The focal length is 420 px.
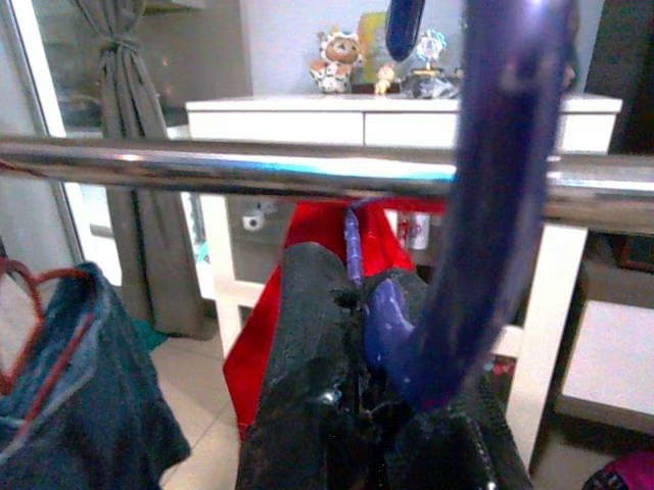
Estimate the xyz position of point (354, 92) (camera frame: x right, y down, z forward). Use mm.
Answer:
(62, -343, 957)

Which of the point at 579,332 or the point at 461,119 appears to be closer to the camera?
the point at 461,119

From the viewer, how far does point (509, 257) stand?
1.96 inches

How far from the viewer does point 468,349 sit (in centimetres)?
5.7

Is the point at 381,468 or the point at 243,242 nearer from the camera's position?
the point at 381,468

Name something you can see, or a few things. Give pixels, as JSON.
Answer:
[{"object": "purple hanger", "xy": [491, 205]}]

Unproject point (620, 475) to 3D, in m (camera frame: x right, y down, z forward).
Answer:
(0.544, 0.436, 0.768)

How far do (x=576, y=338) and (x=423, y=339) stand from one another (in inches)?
31.27

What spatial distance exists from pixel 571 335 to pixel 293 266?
2.624 feet

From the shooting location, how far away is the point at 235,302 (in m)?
0.945

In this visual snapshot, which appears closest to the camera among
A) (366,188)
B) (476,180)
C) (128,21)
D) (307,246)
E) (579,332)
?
(476,180)

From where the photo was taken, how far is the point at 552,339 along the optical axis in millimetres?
737

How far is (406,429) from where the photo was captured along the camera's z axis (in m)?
0.061

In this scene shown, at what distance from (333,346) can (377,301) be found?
0.035ft

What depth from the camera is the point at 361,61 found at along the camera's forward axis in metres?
0.921

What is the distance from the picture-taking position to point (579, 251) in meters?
0.671

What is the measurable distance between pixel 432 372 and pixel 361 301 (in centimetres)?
1.7

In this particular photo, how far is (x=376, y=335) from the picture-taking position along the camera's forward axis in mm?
64
